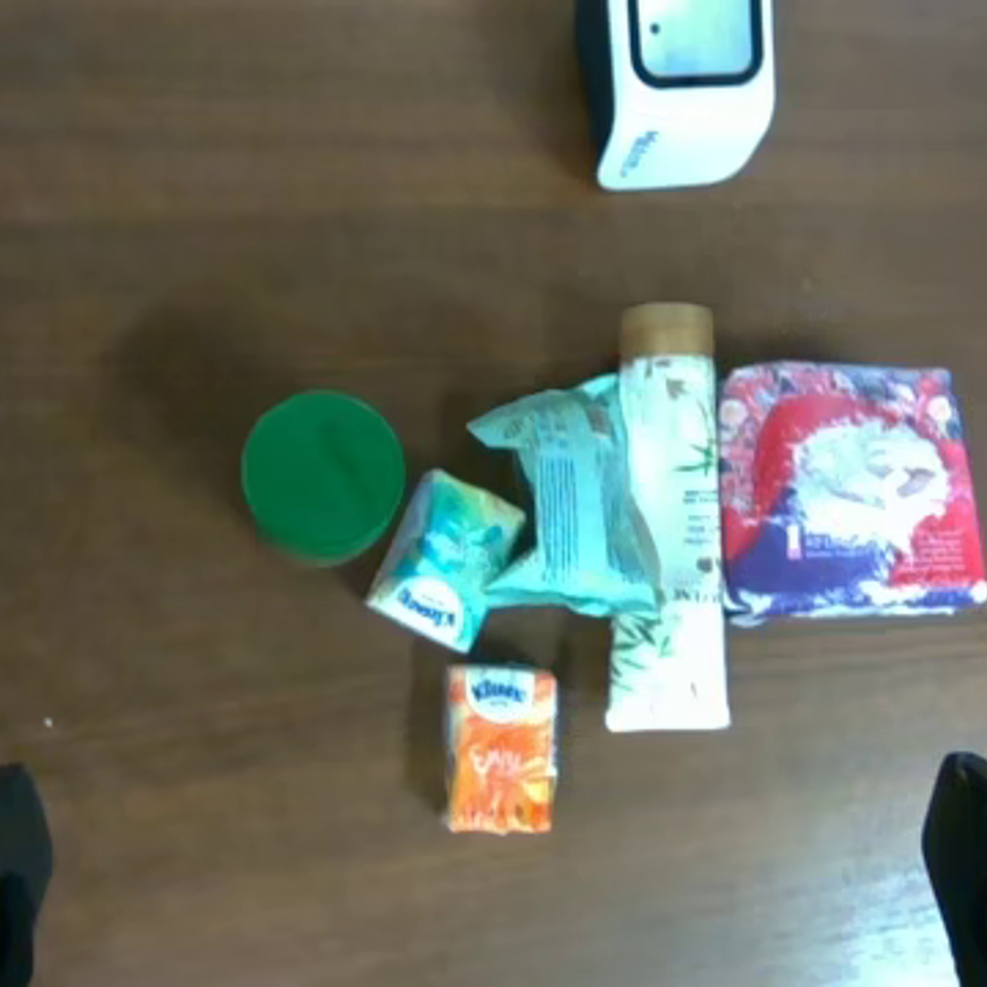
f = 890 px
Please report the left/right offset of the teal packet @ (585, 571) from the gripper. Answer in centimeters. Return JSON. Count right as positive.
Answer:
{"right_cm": 4.1}
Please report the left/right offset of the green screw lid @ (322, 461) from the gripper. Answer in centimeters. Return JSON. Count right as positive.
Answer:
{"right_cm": -7.0}
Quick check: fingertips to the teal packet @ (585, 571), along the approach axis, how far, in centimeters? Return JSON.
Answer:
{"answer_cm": 28.2}
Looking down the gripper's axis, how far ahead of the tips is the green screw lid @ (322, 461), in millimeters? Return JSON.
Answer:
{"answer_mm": 260}
